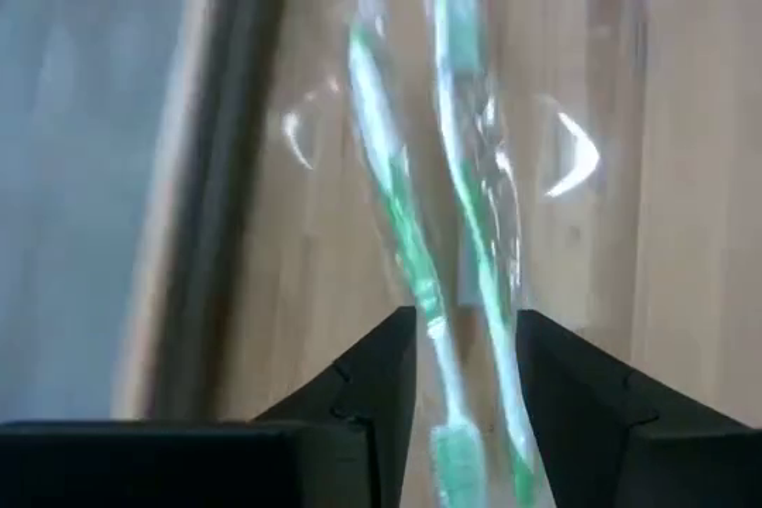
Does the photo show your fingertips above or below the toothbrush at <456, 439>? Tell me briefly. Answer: The fingertips appear above the toothbrush at <456, 439> in the photo.
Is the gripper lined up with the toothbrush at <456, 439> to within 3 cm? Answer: No
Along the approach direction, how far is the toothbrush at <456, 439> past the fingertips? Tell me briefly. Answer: Looking down the gripper's axis, the fingertips are behind the toothbrush at <456, 439> by 4.1 cm.
